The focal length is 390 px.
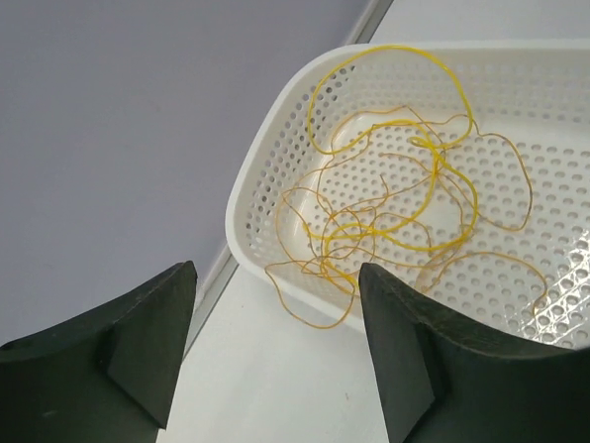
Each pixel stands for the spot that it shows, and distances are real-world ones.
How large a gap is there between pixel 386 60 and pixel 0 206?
0.355 meters

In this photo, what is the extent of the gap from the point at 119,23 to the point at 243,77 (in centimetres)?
13.9

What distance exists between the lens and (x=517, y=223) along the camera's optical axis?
1.050 ft

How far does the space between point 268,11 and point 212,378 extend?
16.00 inches

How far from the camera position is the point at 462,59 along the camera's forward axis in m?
0.319

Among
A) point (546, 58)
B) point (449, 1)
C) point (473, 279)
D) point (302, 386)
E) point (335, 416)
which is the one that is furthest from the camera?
point (449, 1)

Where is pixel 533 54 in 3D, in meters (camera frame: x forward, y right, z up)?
(0.282, 0.173, 0.122)

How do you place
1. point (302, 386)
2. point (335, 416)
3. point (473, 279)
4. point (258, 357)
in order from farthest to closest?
point (258, 357), point (302, 386), point (335, 416), point (473, 279)

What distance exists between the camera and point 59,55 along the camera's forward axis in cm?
29.9

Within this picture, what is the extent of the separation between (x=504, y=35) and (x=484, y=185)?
0.561ft

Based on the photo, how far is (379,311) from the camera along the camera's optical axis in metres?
0.128

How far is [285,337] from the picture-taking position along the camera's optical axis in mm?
400

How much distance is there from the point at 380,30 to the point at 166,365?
19.04 inches

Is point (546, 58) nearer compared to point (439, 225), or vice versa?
point (546, 58)

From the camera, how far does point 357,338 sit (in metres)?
0.360

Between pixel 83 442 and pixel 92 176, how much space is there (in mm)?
322

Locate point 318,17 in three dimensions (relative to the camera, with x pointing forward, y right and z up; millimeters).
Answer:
(469, 28, 246)

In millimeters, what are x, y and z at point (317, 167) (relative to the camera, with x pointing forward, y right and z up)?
(443, 25, 61)

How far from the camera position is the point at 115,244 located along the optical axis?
39.3 centimetres

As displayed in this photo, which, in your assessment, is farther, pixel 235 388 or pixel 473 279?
pixel 235 388

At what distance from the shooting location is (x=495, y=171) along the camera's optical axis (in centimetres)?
34.4

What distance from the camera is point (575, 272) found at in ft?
0.942

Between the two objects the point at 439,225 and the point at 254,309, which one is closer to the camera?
the point at 439,225
